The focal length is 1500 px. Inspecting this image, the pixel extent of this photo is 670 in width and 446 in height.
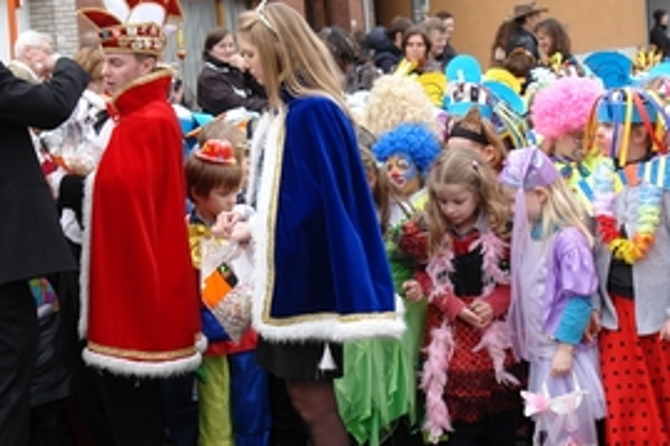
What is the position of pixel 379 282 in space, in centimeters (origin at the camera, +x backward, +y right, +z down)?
(-560, 17, 22)

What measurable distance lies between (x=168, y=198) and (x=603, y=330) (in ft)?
6.18

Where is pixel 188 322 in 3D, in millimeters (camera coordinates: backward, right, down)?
(-6306, -616, 418)

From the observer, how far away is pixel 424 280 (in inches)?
250

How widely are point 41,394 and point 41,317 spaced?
34 centimetres

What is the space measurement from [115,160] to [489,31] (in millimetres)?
19921

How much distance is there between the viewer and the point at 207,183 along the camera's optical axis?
264 inches

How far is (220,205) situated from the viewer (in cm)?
671

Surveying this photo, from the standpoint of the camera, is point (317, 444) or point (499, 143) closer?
point (317, 444)

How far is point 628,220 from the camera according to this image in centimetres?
597

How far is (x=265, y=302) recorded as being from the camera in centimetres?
560

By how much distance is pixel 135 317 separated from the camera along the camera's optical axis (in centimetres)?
623

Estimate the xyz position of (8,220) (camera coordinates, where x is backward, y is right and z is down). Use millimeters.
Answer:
(-5570, -1205, -9)

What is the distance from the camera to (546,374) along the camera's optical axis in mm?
5993

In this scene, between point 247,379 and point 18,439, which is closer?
point 18,439

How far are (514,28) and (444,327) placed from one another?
5838mm

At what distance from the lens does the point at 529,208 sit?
6.05 meters

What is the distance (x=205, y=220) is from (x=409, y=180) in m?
0.95

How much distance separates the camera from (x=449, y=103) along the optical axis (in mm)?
7597

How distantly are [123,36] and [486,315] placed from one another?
1922 millimetres
